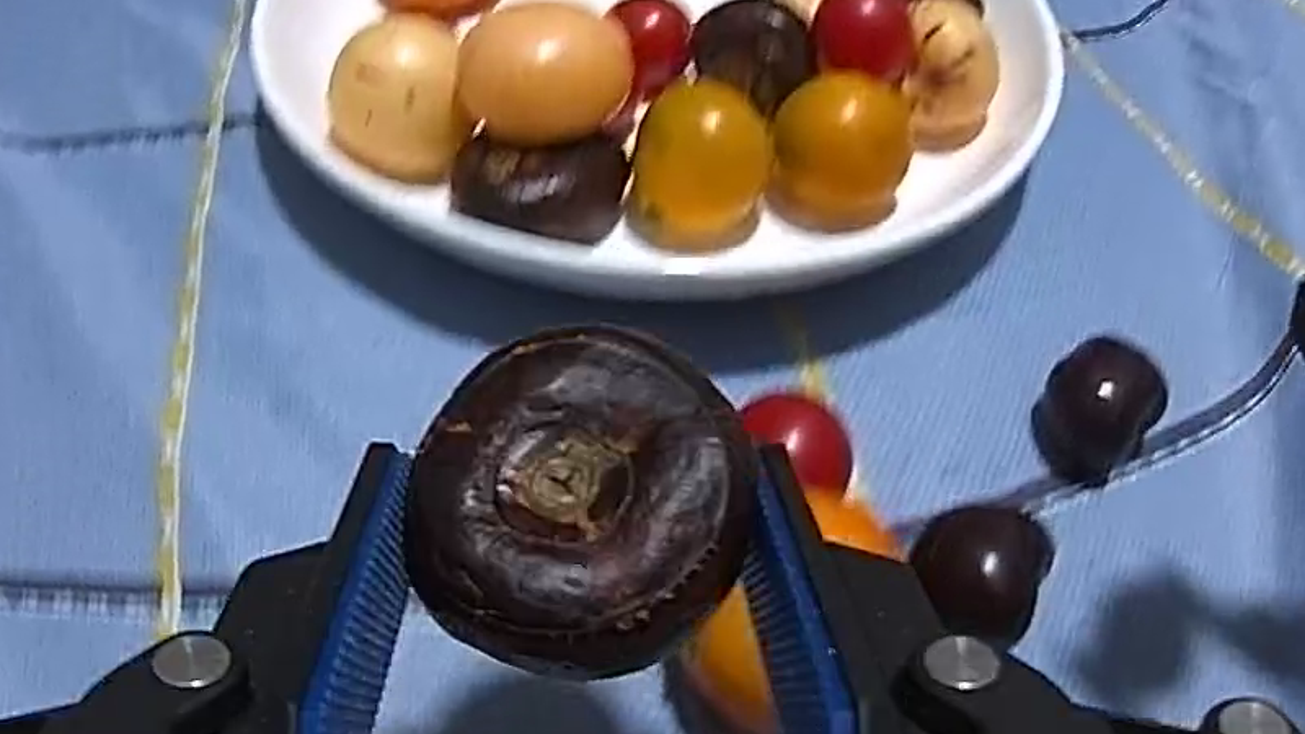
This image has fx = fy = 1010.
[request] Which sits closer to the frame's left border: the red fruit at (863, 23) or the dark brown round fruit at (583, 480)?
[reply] The dark brown round fruit
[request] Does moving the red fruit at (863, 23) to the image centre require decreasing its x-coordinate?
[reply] Yes
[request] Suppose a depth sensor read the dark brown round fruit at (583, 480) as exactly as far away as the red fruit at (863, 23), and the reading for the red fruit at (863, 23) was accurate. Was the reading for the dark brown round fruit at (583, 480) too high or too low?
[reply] Too high
